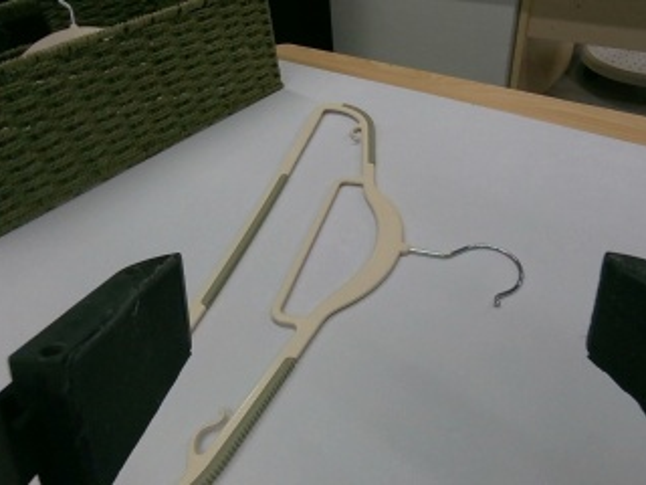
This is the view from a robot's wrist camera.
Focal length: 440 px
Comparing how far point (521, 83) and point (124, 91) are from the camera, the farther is point (521, 83).
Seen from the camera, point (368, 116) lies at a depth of 44.9 centimeters.
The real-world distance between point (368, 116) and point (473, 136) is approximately 10.9 centimeters.
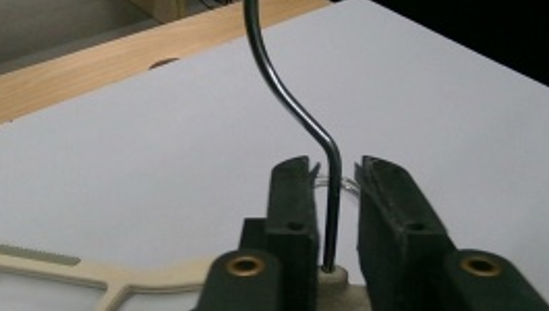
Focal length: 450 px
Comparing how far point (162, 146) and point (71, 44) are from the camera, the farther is point (71, 44).
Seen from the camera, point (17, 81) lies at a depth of 39.5 centimeters.
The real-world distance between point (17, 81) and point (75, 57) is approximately 5.8 centimeters.
